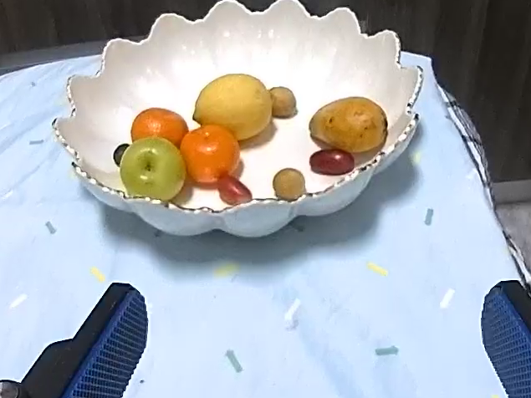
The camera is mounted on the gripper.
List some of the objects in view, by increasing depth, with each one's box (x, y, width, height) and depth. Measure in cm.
1. green apple: [120, 136, 66, 66], 34.6 cm
2. red date: [217, 176, 36, 30], 36.5 cm
3. brown potato: [309, 97, 79, 57], 37.2 cm
4. red date: [309, 149, 46, 27], 38.7 cm
5. yellow lemon: [193, 74, 80, 67], 39.4 cm

